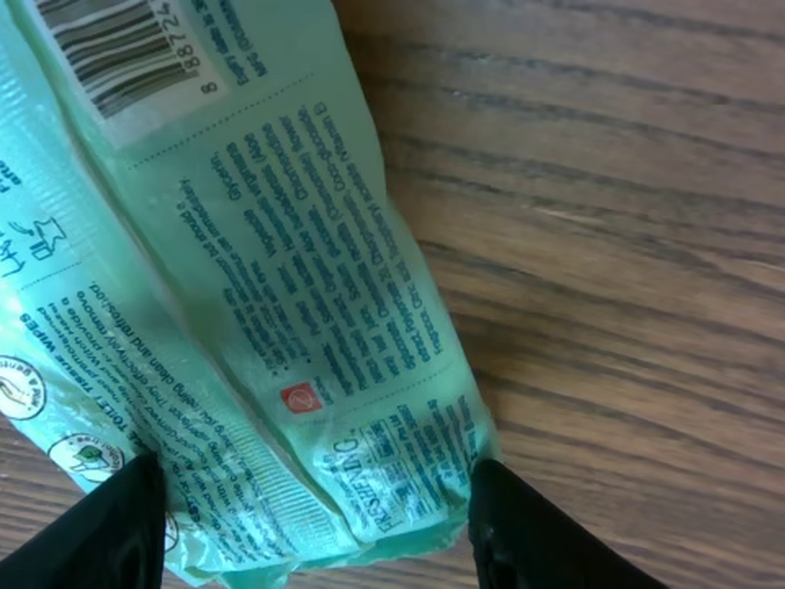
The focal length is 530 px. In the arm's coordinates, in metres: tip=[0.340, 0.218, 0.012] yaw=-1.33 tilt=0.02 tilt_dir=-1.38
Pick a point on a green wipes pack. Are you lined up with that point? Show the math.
Green wipes pack: pixel (98, 174)
Spot straight below the gripper: (327, 486)
Gap right in the picture ~ -0.032 m
Gap up in the picture ~ 0.056 m
Picture right, in the arm's axes = (cos(yaw), sin(yaw)) = (cos(-1.33), sin(-1.33)) = (0.238, -0.971)
Picture up, in the arm's axes = (-sin(yaw), cos(yaw)) = (0.971, 0.238)
Move = gap right * picture right + gap up * picture up = -0.032 * (0.238, -0.971) + 0.056 * (0.971, 0.238) = (0.047, 0.044) m
Target = tip + move = (0.340, 0.218) + (0.047, 0.044) = (0.387, 0.262) m
Length of the move = sqrt(0.047**2 + 0.044**2) = 0.064 m
Lined up (within 0.02 m)? 0.064 >= 0.02, so no
